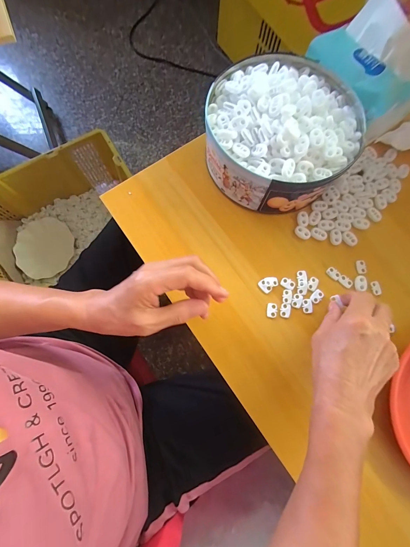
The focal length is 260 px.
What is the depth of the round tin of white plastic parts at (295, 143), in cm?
34.2
